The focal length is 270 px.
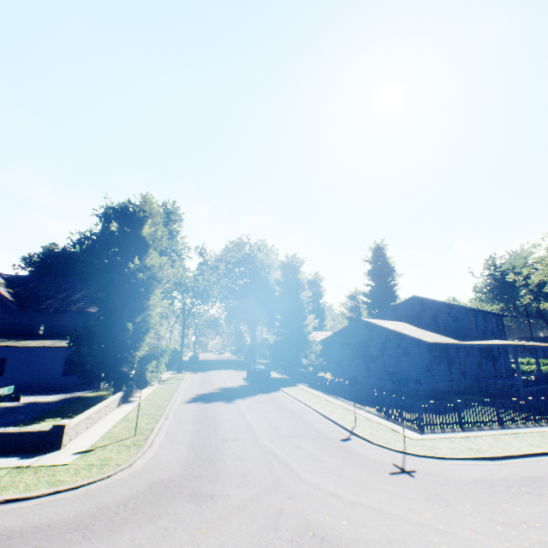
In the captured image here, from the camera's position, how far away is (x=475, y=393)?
25.0m

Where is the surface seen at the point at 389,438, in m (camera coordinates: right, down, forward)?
(4.95, 7.08, 11.77)

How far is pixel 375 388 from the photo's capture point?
88.2 feet

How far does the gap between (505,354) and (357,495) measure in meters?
36.2

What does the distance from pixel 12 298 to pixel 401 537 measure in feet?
120

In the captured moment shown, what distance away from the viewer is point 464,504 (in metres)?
7.06

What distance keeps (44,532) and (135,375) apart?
14.3 metres

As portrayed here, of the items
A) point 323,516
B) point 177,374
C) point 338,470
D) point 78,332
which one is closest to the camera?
point 323,516

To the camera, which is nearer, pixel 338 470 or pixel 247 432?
pixel 338 470

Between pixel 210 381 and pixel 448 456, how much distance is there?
24.0 metres

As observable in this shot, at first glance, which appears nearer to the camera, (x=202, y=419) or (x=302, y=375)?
(x=202, y=419)

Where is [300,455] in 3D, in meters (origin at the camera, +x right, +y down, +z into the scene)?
(0.99, 6.64, 10.05)

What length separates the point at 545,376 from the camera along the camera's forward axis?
2445cm

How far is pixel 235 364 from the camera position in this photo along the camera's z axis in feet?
181

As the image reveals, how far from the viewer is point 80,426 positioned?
37.3ft

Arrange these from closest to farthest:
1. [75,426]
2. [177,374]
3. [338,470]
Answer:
[338,470], [75,426], [177,374]

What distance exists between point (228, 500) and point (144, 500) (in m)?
2.12

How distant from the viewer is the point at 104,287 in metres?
20.2

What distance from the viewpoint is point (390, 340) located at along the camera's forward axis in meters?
24.9

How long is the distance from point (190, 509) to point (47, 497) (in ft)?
12.5

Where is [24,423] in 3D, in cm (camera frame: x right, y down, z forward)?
(-1209, 724, 1327)

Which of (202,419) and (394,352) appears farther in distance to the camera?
(394,352)

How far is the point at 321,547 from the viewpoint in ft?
17.9
